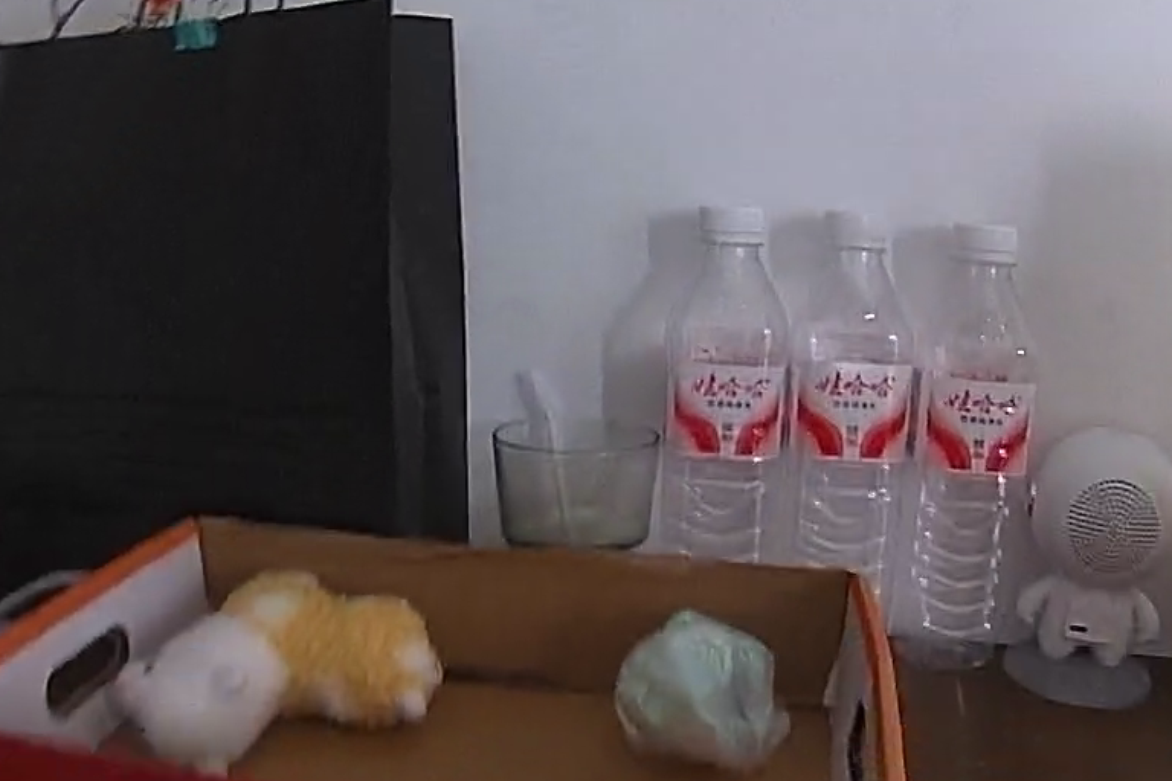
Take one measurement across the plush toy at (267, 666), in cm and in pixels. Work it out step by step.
Real size ≈ 13.5 cm
Endpoints: (121, 706), (423, 625)
Size in pixels = sqrt((423 - 121)^2 + (706 - 625)^2) = 313 px
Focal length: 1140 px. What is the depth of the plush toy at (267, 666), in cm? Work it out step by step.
Distance = focal length * real size / size in pixels = 1140 * 13.5 / 313 = 49.2 cm
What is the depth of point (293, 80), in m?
0.497
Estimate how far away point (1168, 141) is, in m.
0.499
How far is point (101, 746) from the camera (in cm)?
46.2
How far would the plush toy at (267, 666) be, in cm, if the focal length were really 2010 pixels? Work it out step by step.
Distance = focal length * real size / size in pixels = 2010 * 13.5 / 313 = 86.7 cm
